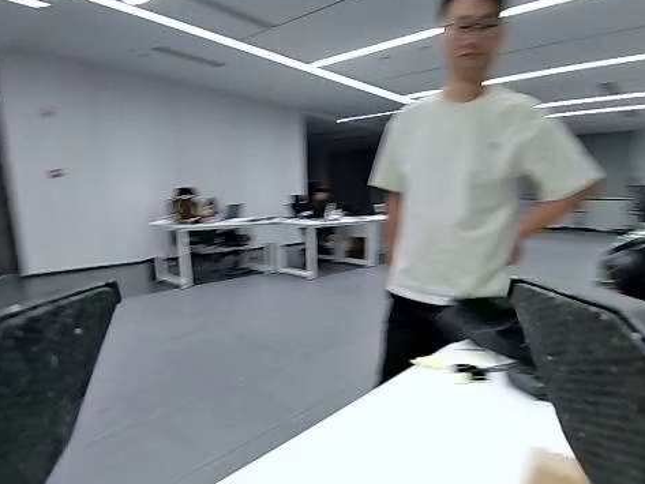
the point at (497,184) or the point at (565,400) farther away	The point at (497,184).
camera-to-point at (3,449) distance	6.0 cm.
the point at (66,338) vs the point at (634,393) farther	The point at (66,338).
the point at (27,454) depth from viewpoint	6.5 cm.
the point at (572,306) distance from lens	7.2 cm.
the point at (572,306)–the point at (3,449) distance	9.5 cm.
